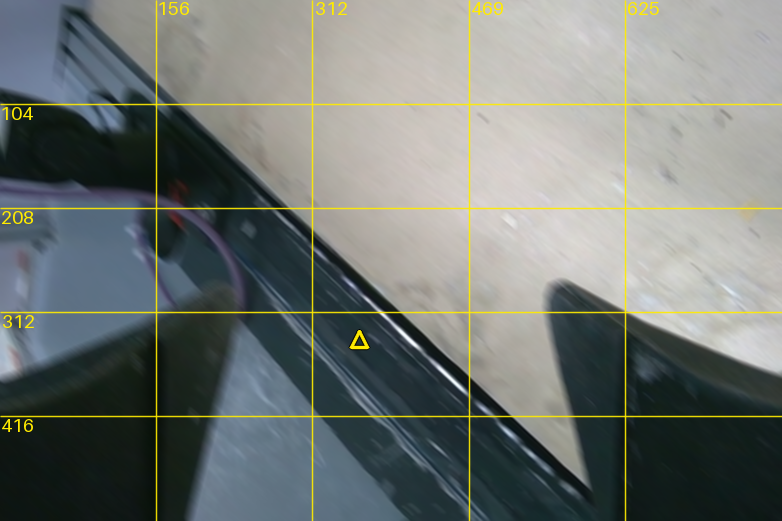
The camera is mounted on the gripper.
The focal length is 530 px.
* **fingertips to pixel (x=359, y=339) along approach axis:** 10 cm
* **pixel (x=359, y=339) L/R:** left
